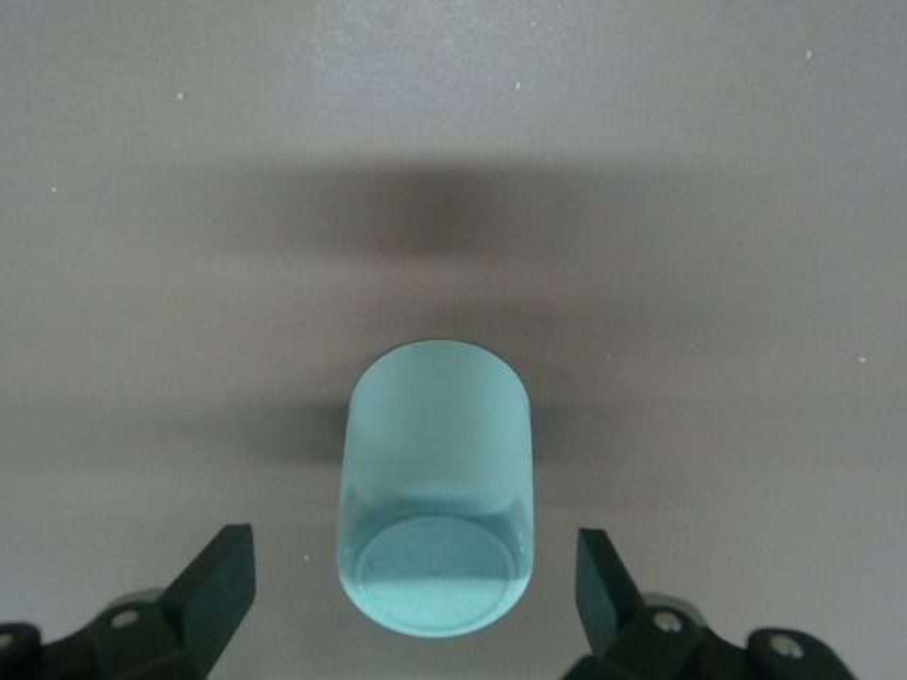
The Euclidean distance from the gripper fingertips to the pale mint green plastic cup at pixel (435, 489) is 2.7 centimeters.
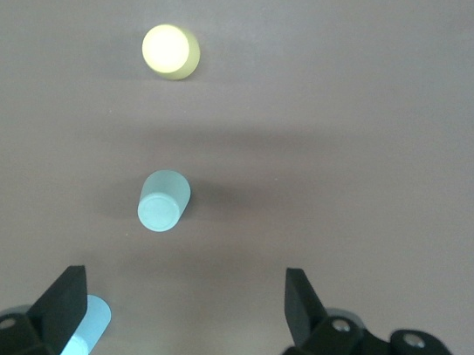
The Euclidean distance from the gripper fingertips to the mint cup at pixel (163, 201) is 28.7 centimeters.
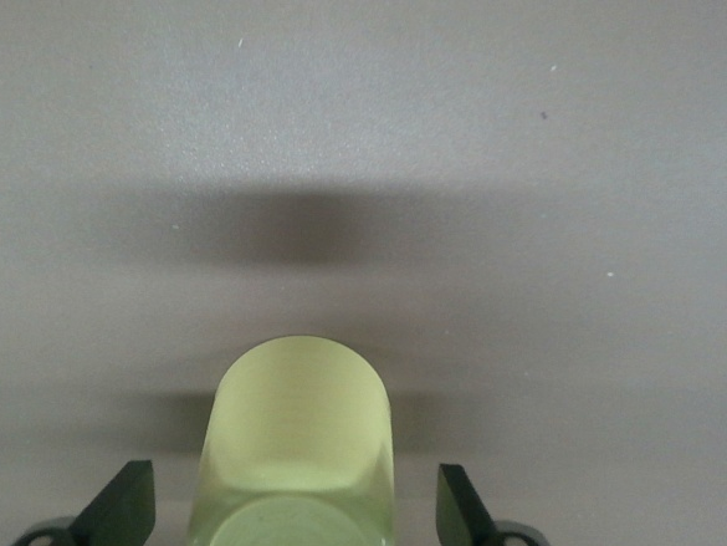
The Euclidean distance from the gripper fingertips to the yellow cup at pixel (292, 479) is 4.4 centimeters.
